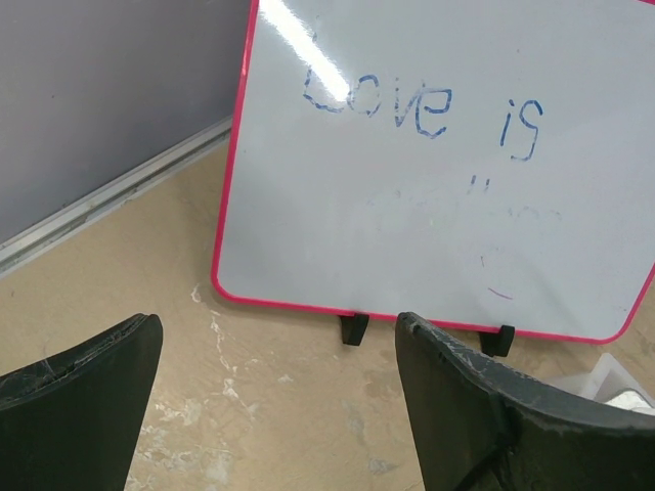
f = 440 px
For my depth test, please say which of the spot at (x=639, y=458) and the spot at (x=325, y=448) is the farther object. Return JSON.

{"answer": "spot at (x=325, y=448)"}

What's the depth of the spot at (x=486, y=256) in this frame, in cm? Round it. Return JSON.

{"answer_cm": 40}

Any idea how far the spot at (x=325, y=448) is from the spot at (x=280, y=345), in cm? Round it. Return JSON.

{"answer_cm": 9}

Depth of the spot at (x=280, y=345) from the viewer, in cm? Round it. Return JSON.

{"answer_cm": 39}

How much more remote from the camera is the spot at (x=540, y=84) than the spot at (x=10, y=80), in cm? Round it. Return JSON.

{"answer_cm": 7}

Give the depth of the spot at (x=194, y=235) relative to the camera. Report lengths in cm. Round it. Return JSON.

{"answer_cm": 40}

So how far is the spot at (x=10, y=80) from the spot at (x=194, y=235), in cm? Round it. Return JSON.

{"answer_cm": 18}

